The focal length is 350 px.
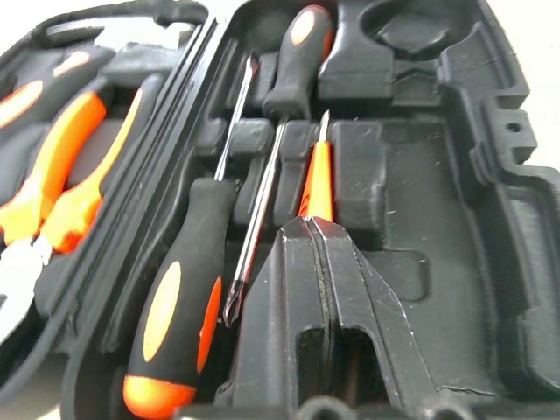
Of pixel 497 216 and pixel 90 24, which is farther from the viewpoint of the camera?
pixel 90 24

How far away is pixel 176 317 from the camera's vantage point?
0.11 meters

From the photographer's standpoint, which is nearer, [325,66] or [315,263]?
[315,263]

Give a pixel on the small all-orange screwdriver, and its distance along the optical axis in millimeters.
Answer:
[317, 180], 128 millimeters

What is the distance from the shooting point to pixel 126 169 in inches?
5.43

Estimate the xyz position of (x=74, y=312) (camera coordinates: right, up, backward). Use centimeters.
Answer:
(-6.6, -3.3, -11.0)

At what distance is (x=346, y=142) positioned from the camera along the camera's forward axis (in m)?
0.14

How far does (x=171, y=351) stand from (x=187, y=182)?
66 millimetres

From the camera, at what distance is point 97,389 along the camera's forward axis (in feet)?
0.34

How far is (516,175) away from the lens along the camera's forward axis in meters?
0.12

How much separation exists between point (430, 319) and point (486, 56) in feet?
0.40

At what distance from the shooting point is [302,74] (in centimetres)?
16.4

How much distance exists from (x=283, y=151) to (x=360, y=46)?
0.244ft

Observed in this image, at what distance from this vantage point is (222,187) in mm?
136

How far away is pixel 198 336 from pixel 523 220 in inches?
4.38

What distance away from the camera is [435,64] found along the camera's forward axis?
16.7cm

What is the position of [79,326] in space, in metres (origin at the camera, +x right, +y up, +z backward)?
(-0.063, -0.036, -0.107)

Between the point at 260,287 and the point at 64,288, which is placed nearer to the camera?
the point at 260,287
